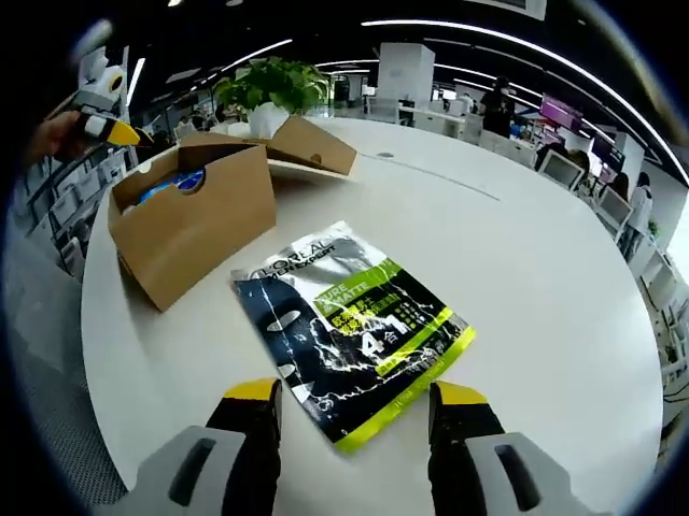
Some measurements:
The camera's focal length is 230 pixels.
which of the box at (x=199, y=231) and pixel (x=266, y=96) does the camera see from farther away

pixel (x=266, y=96)

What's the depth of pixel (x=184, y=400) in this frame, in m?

0.098 m

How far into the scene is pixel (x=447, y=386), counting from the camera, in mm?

93 mm

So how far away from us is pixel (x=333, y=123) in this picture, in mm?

830 mm

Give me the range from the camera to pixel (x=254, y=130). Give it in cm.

60.2 cm

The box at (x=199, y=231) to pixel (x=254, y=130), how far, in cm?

67.1 cm

